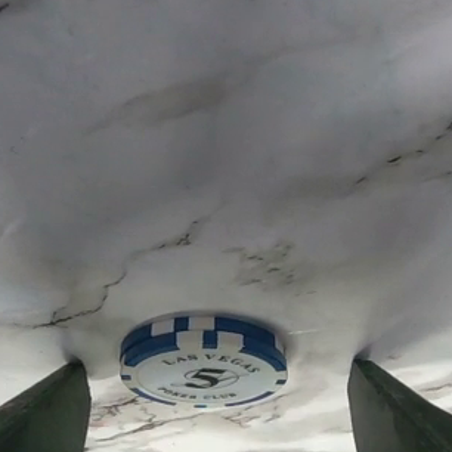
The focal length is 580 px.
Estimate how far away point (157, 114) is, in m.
0.077
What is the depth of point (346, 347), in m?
0.141
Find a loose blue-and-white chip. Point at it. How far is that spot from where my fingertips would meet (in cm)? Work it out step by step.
Where the fingertips would meet: pixel (219, 374), depth ≈ 14.9 cm
Loose blue-and-white chip: pixel (203, 361), depth ≈ 13.1 cm
Ahead = object depth - fingertip depth = 13.1 - 14.9 = -1.8 cm
Right of the fingertips ≈ -0.3 cm
Down from the fingertips ≈ -0.5 cm
Straight-line distance = sqrt(ahead^2 + right^2 + down^2) = sqrt((-1.8)^2 + (-0.3)^2 + (-0.5)^2) = 1.9 cm
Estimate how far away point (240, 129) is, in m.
0.080
